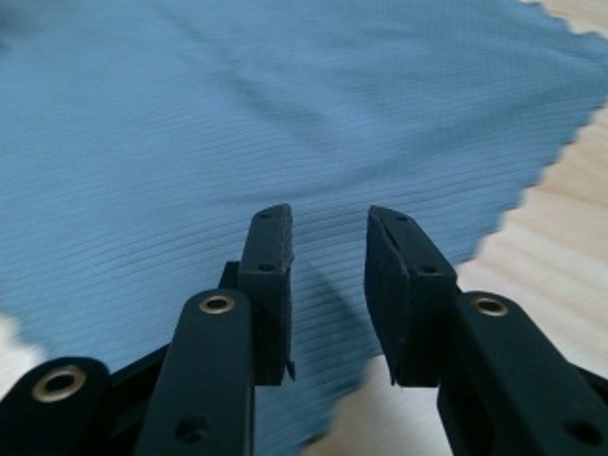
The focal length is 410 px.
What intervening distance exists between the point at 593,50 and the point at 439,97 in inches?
3.17

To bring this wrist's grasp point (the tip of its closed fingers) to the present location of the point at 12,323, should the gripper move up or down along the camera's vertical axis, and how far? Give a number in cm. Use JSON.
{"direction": "down", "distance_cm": 1.9}

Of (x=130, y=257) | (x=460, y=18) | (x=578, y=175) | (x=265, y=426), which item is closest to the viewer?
(x=265, y=426)

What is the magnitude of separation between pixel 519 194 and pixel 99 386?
13.7 cm

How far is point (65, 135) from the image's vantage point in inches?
5.85

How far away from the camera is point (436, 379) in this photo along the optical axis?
0.078m

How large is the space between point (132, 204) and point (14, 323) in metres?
0.048

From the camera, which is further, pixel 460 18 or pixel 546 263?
pixel 460 18

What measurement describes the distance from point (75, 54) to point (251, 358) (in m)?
0.172

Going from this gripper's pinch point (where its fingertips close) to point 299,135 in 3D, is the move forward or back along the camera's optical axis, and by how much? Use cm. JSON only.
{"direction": "forward", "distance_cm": 3.9}

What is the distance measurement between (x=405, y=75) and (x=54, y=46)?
15.2 cm

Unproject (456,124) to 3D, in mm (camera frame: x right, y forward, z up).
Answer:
(58, 157, 39)

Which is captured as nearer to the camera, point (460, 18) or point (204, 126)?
point (204, 126)

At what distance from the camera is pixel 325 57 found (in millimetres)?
175

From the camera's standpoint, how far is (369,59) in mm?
175

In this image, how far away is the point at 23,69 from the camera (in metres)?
0.168

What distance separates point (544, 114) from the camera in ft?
0.530

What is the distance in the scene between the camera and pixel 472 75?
0.172 meters

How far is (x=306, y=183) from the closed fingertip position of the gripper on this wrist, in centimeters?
3.7

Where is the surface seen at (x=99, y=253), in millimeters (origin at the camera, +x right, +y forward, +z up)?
(-63, 125, -8)

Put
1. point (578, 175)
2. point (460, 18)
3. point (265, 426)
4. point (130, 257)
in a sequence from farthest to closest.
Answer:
1. point (460, 18)
2. point (578, 175)
3. point (130, 257)
4. point (265, 426)

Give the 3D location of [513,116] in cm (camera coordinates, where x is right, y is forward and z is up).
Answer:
(8.1, 16.1, 4.3)

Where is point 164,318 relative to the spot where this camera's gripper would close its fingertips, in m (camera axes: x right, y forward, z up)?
(-0.046, 0.003, -0.017)

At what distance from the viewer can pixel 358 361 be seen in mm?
112

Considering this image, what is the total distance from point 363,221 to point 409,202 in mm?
18

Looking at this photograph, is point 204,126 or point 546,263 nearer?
point 546,263

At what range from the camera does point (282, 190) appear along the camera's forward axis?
139 millimetres
